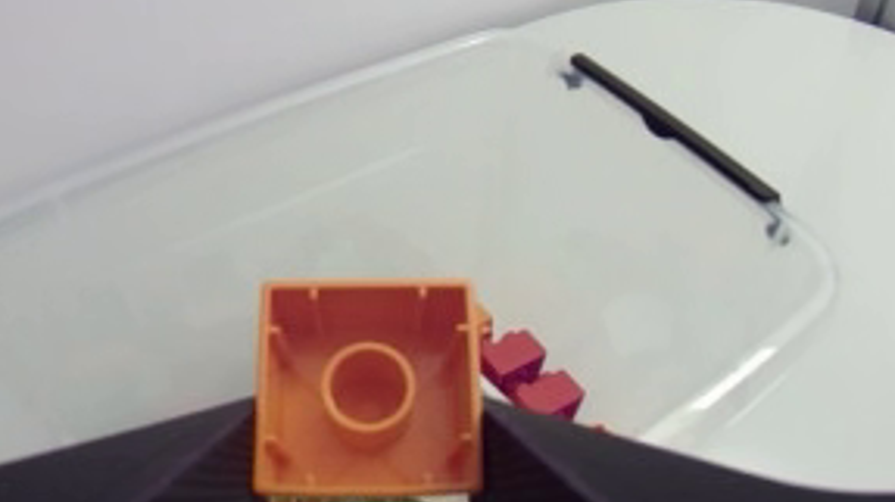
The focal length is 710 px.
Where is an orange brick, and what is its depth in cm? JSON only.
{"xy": [369, 378], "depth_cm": 10.1}
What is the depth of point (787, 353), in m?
0.18
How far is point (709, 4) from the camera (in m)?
0.71
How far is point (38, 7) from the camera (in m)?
0.43
